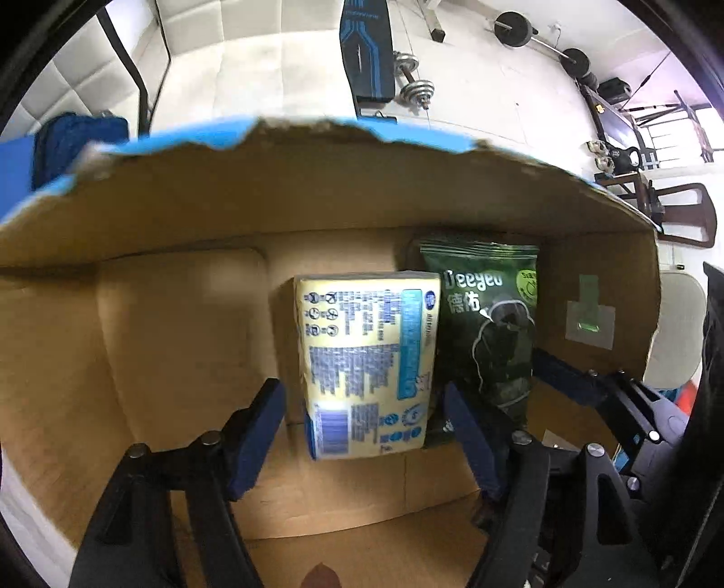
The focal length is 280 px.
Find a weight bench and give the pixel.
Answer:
(366, 49)

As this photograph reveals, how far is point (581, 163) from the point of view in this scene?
121.2 cm

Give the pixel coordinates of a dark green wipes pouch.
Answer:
[492,326]

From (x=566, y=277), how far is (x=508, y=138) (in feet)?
4.225

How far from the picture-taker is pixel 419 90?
0.785m

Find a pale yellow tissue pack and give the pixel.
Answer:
[366,362]

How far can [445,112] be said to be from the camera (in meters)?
0.922

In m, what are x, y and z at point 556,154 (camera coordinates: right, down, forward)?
(1.091, -0.871, 1.130)

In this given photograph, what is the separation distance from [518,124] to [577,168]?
56.2 centimetres

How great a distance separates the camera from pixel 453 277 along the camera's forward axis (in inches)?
4.85

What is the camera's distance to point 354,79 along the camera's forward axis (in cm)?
71.8

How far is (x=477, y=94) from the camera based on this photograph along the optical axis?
0.955 metres

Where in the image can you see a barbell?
(538, 38)

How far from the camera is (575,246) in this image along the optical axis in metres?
0.147

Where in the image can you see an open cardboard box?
(180, 326)

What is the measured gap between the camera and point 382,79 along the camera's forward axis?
73.7 centimetres

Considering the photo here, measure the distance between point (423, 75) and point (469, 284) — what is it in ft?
4.151

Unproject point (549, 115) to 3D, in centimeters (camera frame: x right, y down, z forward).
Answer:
(112.0, -116.6, 110.1)
